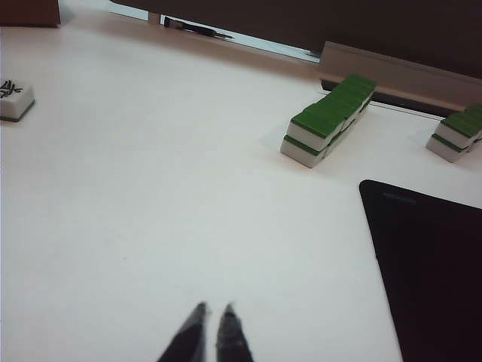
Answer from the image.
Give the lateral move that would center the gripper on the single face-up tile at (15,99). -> left by 20.9 cm
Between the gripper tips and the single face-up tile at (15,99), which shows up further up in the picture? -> the single face-up tile at (15,99)
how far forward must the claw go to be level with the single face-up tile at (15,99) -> 25.0 cm
